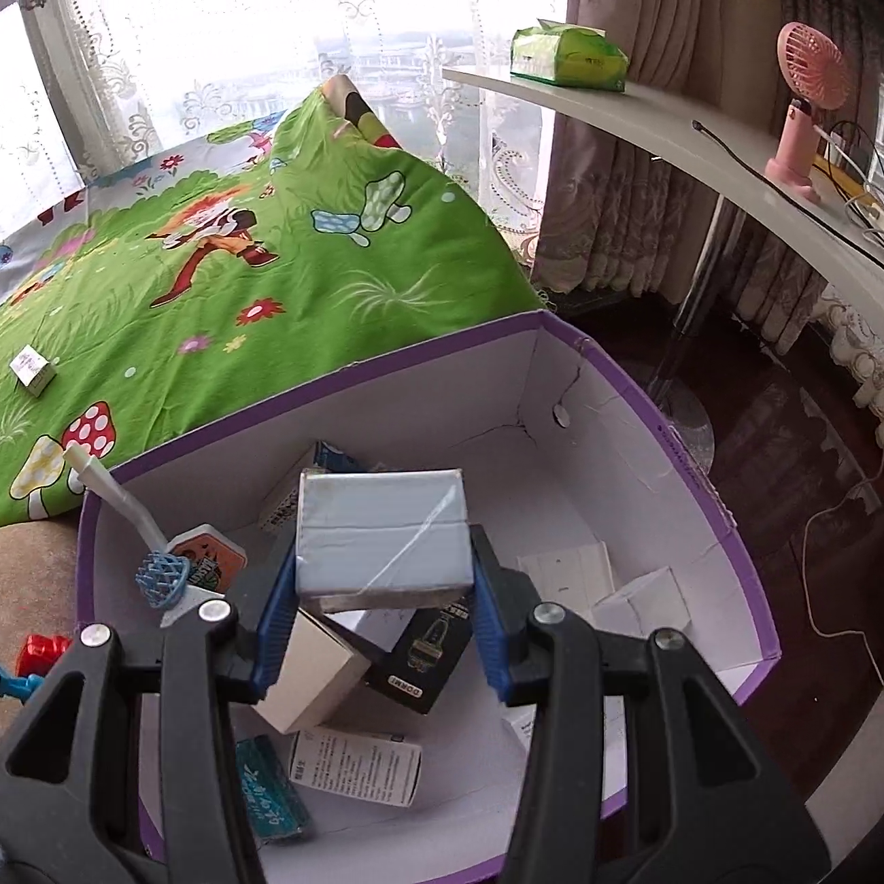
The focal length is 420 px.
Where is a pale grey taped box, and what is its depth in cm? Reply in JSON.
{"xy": [381, 536], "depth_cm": 10.3}
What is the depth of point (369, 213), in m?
0.326
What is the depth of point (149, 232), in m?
0.435
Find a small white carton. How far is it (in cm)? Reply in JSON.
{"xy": [32, 368], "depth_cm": 27.1}
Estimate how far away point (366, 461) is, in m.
0.285
